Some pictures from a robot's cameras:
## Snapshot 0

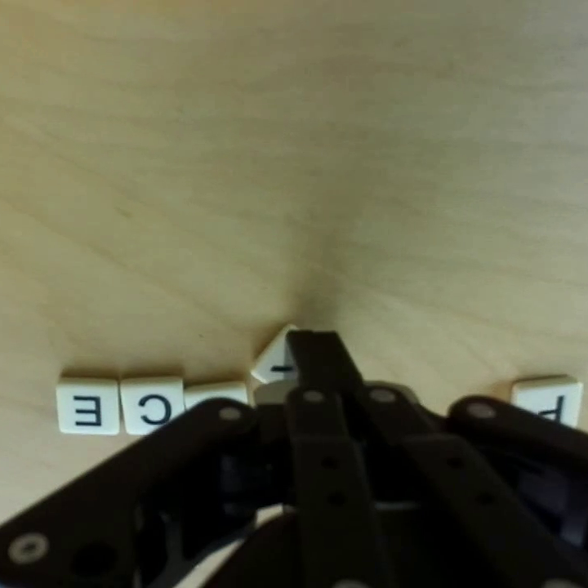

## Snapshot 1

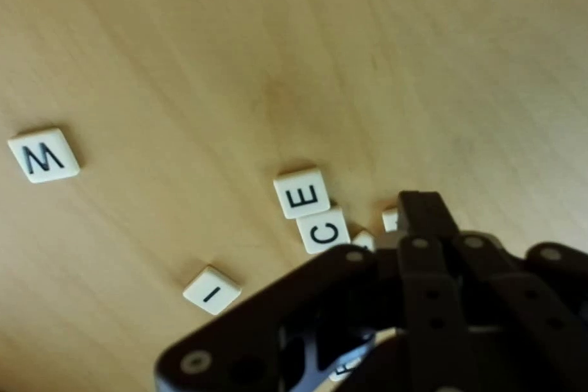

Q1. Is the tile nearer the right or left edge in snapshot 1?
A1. left

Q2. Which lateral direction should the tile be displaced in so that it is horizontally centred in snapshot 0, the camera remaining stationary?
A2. right

